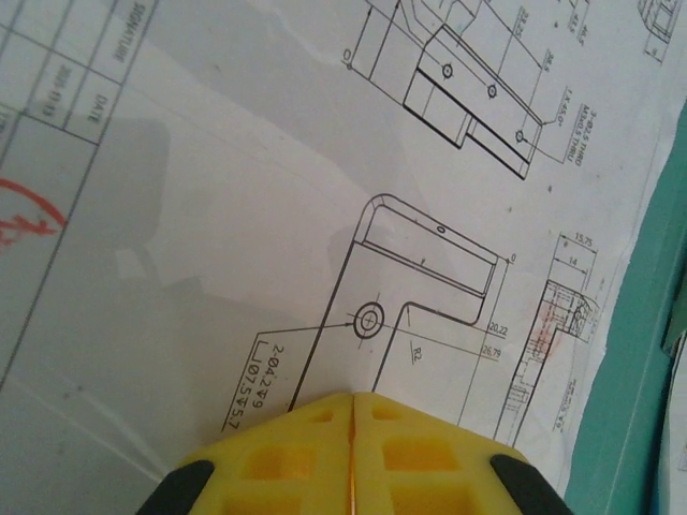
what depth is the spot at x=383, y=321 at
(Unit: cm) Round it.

Roughly 9 centimeters

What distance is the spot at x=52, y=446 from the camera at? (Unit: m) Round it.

Roughly 0.06 meters

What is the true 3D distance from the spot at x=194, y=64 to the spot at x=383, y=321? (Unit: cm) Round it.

Roughly 6 centimeters

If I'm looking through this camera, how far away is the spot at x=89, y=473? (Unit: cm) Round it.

Roughly 7 centimeters

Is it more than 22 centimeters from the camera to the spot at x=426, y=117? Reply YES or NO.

NO

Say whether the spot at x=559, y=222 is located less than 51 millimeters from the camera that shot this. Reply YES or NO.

NO

